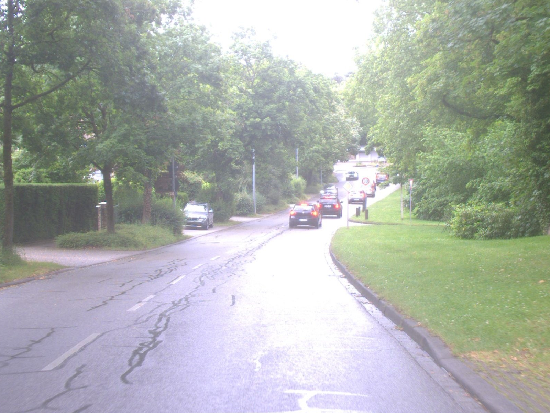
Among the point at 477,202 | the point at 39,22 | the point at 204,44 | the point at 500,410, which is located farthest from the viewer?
the point at 477,202

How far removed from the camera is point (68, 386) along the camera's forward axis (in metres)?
9.41

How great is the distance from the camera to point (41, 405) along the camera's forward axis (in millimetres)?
8572

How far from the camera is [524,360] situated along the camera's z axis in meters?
10.9

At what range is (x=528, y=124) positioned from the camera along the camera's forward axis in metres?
42.5

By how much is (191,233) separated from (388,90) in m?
16.8

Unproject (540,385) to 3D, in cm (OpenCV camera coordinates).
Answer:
(216, 144, 957)

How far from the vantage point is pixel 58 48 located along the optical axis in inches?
1223

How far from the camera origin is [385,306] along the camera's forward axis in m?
17.4

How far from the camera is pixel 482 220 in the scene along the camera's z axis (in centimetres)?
4429

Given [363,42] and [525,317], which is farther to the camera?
[363,42]

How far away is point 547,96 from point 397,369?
27670mm

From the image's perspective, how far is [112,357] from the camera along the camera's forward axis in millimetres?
11506

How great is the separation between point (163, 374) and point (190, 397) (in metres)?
1.30

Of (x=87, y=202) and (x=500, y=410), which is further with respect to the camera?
(x=87, y=202)

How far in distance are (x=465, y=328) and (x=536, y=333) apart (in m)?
0.82

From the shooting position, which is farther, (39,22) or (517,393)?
(39,22)

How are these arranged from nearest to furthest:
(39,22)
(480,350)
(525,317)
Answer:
(480,350) < (525,317) < (39,22)

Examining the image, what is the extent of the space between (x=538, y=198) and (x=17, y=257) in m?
19.8

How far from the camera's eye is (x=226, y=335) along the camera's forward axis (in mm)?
13396

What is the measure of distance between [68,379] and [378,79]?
194 ft

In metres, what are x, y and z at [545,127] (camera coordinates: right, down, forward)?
(8.51, -2.46, 37.10)

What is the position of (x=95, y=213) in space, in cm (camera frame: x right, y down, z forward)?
(-866, 34, 5672)
